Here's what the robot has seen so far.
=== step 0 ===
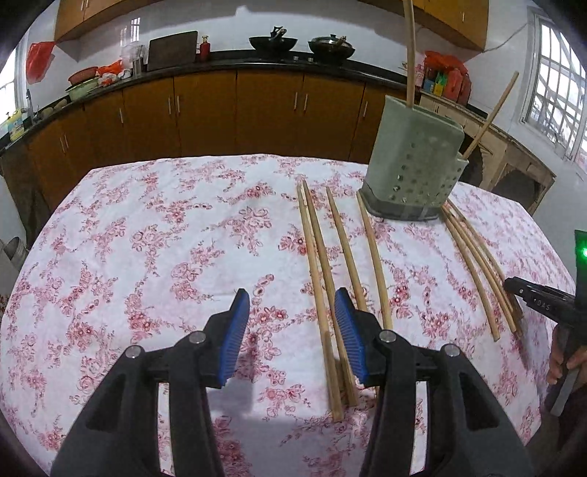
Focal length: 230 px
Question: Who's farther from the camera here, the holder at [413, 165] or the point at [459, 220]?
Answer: The point at [459, 220], it's more distant.

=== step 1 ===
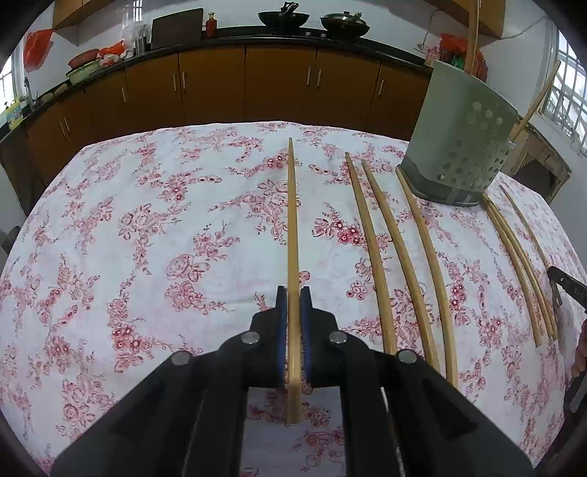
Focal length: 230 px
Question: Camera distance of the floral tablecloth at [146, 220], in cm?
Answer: The depth is 15.8cm.

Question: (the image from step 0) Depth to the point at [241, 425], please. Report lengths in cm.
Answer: That's 10.8cm.

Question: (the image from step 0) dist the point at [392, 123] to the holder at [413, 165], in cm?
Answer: The distance is about 5.4cm.

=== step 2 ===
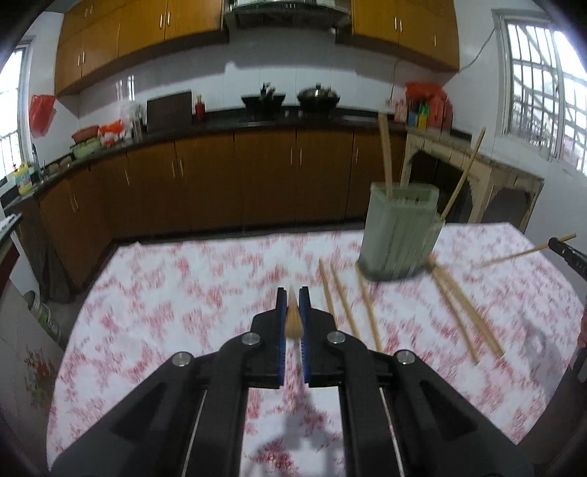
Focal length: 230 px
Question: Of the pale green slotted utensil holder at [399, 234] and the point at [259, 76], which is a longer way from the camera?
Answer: The more distant is the point at [259, 76].

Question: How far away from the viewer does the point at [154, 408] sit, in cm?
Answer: Close to 4.6cm.

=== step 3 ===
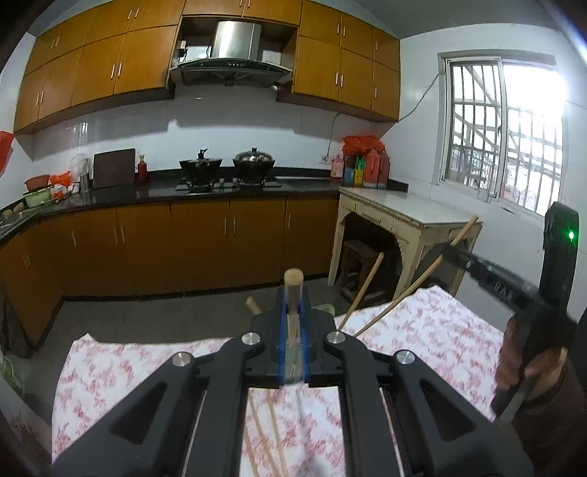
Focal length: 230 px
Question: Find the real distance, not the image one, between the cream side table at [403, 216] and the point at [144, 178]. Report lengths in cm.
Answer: Around 186.1cm, point to point.

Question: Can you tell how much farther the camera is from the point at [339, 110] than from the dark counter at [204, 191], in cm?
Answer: Estimated 55.1cm.

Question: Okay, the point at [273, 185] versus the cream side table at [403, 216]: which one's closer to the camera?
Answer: Pretty sure it's the cream side table at [403, 216].

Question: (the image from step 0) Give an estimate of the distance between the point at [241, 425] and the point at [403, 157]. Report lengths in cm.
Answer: That's roughly 28.6cm.

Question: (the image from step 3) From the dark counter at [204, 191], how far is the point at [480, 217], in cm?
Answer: That's roughly 193.6cm.

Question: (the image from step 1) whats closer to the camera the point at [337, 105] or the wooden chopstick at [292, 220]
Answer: The wooden chopstick at [292, 220] is closest.

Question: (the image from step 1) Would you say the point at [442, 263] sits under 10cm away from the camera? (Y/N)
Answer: N

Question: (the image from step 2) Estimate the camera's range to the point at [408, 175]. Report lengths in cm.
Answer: The point at [408, 175] sits about 144.0cm away.

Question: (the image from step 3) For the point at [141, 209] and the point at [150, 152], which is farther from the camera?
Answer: That would be the point at [150, 152].

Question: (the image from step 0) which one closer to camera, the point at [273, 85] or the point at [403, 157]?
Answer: Closer: the point at [403, 157]

